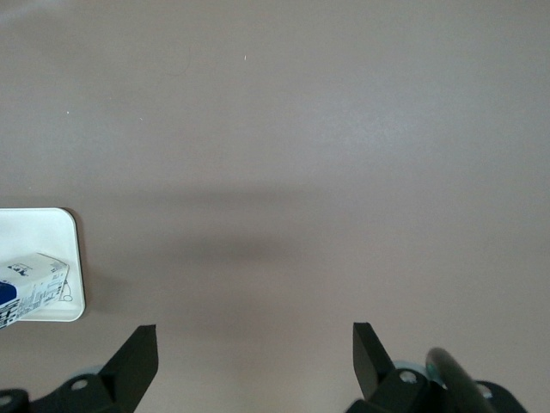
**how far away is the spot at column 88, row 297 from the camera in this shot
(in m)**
0.63 m

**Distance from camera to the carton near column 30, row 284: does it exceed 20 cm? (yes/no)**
yes

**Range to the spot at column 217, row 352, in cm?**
62 cm

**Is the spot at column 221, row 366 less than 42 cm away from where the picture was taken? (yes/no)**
no

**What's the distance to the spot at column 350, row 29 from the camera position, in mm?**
511 mm

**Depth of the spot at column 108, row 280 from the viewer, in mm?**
621 mm

